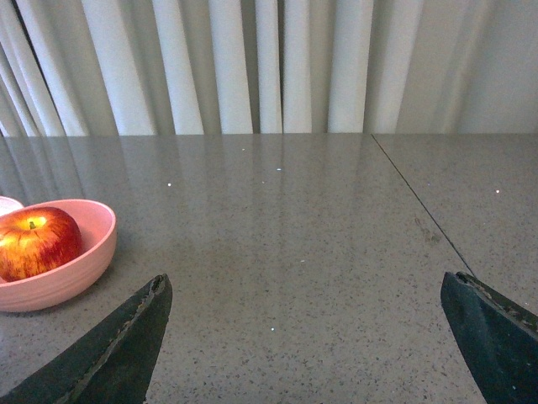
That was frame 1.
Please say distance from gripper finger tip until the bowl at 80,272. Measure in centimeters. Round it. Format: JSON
{"answer_cm": 24}
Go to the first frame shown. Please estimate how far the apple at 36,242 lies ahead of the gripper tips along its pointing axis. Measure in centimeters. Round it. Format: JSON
{"answer_cm": 15}
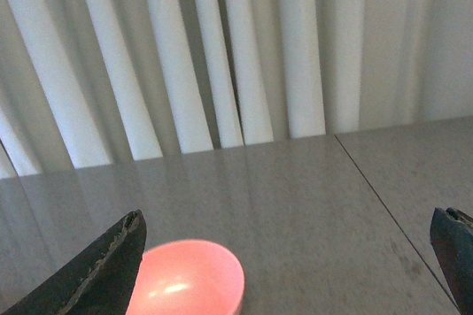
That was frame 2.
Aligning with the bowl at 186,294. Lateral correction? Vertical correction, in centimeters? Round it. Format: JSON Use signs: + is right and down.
{"right_cm": -8, "down_cm": 27}
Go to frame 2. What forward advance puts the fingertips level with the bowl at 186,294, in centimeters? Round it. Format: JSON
{"answer_cm": 17}
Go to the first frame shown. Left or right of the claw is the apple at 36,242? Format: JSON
{"answer": "left"}
